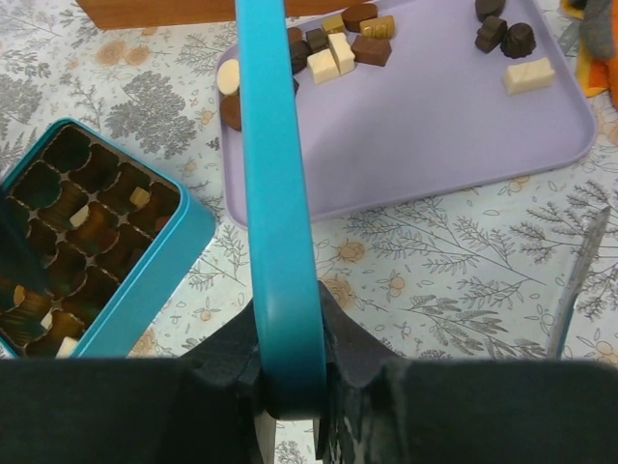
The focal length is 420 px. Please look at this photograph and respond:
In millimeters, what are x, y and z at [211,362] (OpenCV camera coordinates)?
(-18, 24, 75)

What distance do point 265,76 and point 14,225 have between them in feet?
0.75

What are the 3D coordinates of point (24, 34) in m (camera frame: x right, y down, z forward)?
(-0.381, -0.265, 0.547)

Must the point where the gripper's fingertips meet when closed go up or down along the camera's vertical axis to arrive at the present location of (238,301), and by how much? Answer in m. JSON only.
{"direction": "down", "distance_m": 0.037}

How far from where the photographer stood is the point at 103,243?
360mm

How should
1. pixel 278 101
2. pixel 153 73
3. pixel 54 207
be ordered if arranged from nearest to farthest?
pixel 278 101 < pixel 54 207 < pixel 153 73

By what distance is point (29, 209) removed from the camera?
0.38 m

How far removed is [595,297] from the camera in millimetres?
293

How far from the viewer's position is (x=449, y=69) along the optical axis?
38.2 cm

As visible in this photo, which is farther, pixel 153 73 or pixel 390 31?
pixel 153 73

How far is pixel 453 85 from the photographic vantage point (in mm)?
375

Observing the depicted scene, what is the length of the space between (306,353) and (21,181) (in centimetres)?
41.7

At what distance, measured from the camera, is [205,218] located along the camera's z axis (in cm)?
35.6

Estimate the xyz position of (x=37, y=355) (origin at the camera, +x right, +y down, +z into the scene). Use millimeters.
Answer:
(-218, 99, 325)

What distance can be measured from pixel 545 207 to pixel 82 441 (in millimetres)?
355

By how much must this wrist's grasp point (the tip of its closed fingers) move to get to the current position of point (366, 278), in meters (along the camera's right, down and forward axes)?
(0.050, 0.017, 0.183)

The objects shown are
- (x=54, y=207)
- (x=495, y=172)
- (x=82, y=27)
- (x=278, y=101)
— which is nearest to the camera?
(x=278, y=101)

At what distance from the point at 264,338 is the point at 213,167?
0.35 meters

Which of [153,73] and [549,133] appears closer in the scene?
[549,133]

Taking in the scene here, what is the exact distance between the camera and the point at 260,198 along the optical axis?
0.08 metres

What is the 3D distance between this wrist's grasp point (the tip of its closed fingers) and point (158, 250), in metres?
0.20

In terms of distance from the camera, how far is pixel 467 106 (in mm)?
365

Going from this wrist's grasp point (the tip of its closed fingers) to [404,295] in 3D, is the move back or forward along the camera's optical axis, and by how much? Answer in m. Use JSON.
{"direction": "forward", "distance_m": 0.172}

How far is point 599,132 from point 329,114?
8.71 inches

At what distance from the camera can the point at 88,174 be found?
1.274 ft

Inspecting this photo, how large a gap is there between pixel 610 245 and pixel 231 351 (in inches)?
12.67

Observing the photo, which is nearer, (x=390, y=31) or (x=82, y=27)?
(x=390, y=31)
